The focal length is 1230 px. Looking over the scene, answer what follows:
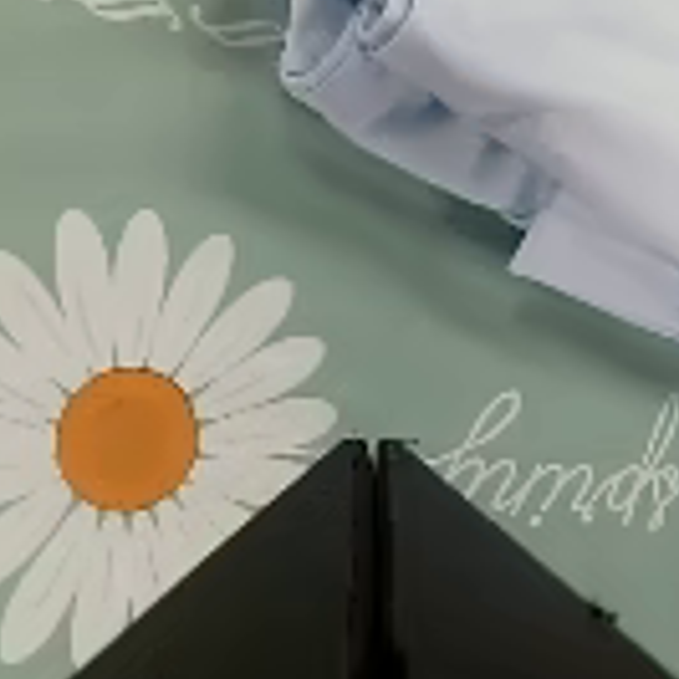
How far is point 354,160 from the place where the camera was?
13.87 inches

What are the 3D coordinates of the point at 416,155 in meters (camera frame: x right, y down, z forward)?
(0.023, -0.054, 0.361)

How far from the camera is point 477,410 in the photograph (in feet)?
1.22

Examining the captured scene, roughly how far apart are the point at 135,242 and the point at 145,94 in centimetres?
3.9

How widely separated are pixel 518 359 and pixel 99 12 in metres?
0.16

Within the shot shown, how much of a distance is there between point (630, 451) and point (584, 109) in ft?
0.38

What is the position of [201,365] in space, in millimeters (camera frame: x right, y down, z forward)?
(-37, 7, 333)

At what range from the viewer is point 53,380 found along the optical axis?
316mm

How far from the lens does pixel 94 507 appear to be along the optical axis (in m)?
0.32

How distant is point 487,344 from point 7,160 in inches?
5.93

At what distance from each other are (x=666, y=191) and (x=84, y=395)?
0.17 meters

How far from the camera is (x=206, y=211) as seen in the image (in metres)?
0.33

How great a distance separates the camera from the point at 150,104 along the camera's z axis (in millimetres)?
325

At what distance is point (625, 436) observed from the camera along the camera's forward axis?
1.304 ft

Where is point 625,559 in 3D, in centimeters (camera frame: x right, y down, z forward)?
(9.3, 7.2, 39.9)

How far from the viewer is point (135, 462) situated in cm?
32.5

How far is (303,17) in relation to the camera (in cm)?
34.4

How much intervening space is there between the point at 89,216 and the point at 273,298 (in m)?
0.06
